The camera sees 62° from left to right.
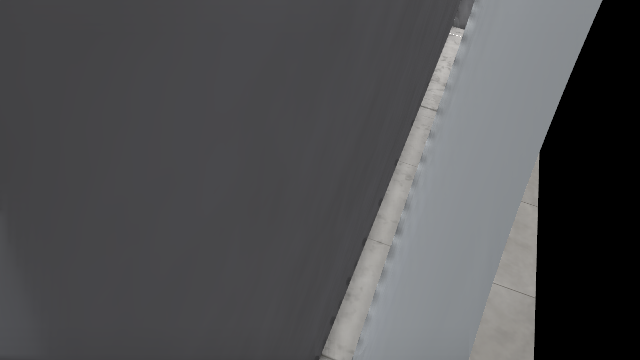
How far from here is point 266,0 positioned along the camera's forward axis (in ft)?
0.870

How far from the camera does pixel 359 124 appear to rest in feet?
2.508

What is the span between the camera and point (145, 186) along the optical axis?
0.208 m

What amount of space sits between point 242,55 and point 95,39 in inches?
4.45

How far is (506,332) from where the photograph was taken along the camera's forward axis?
1.960 m

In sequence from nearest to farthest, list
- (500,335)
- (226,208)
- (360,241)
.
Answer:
(226,208)
(360,241)
(500,335)

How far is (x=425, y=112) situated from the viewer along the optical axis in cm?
308.6

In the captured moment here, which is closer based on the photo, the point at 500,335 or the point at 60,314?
the point at 60,314

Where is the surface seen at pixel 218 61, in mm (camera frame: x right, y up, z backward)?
(-45, 52, -235)

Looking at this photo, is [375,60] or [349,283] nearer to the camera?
[375,60]

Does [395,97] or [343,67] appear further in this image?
[395,97]

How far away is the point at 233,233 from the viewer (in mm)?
343

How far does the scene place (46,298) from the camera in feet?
0.556

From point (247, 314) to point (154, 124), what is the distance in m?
0.299

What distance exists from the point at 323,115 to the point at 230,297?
19.3 cm

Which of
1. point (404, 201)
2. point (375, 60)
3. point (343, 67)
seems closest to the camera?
point (343, 67)

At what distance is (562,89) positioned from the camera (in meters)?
0.018

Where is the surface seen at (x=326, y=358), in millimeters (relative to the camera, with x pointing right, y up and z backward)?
(21, -589, -1763)

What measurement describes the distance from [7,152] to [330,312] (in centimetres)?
144.2

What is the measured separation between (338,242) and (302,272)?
35.1 centimetres

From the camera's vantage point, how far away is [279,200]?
43.8 cm

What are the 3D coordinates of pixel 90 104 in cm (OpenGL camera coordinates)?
(-6.8, 2.2, -15.8)

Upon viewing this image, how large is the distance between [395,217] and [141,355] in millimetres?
2131
